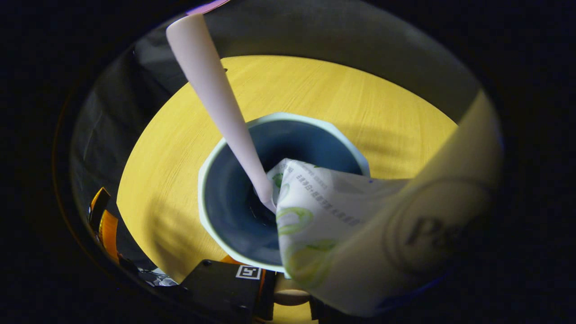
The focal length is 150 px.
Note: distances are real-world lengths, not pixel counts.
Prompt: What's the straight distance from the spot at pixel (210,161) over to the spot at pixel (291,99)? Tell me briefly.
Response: roughly 21.7 cm

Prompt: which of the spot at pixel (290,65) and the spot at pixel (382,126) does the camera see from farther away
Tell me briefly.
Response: The spot at pixel (290,65) lies farther out.

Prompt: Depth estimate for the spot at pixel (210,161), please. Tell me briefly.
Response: It's roughly 6.7 cm from the lens.

